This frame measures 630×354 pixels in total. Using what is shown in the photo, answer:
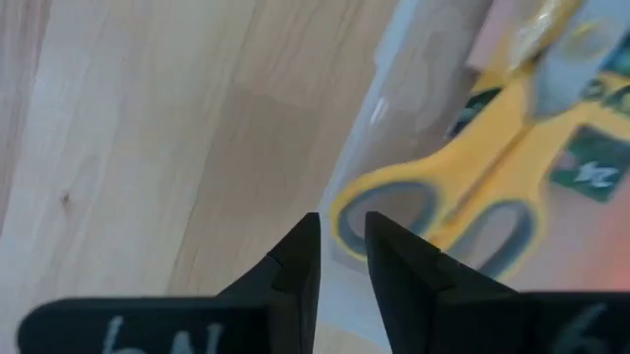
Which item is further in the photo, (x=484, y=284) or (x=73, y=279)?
(x=73, y=279)

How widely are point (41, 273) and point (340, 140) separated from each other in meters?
0.177

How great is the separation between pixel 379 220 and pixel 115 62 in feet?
0.480

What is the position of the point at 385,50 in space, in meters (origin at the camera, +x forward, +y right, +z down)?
(0.141, 0.032, -0.056)

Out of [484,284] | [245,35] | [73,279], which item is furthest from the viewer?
[73,279]

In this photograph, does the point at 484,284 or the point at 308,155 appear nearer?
the point at 484,284

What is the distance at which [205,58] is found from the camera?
0.150 m

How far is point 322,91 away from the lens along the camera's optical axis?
14.7 cm

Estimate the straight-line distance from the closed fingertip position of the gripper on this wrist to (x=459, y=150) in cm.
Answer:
5.0

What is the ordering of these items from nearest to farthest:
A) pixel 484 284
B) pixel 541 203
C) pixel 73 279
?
1. pixel 484 284
2. pixel 541 203
3. pixel 73 279

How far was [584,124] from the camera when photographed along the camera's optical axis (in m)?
0.105

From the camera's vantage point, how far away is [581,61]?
10.0 cm

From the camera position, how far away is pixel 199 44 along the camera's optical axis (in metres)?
0.150

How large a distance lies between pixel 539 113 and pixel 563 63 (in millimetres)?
17

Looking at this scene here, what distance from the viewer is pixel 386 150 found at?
0.481 feet

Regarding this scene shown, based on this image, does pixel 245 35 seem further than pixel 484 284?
Yes

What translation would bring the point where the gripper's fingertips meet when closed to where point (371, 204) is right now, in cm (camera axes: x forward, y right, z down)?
(3.9, 1.7, -0.6)

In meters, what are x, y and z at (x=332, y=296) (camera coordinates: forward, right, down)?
(0.159, 0.010, 0.059)

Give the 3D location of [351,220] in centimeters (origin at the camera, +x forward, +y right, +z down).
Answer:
(14.3, 1.7, 1.9)

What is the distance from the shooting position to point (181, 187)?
159mm

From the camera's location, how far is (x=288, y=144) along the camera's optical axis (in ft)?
0.497

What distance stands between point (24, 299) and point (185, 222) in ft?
0.350

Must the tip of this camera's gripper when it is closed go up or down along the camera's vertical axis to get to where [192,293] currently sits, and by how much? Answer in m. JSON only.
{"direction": "down", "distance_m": 0.042}

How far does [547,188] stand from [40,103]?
0.812 ft

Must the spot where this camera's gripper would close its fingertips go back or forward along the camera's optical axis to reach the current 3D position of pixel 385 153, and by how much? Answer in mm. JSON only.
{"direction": "forward", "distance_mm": 38}

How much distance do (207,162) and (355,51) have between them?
0.087 metres

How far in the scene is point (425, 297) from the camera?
0.211ft
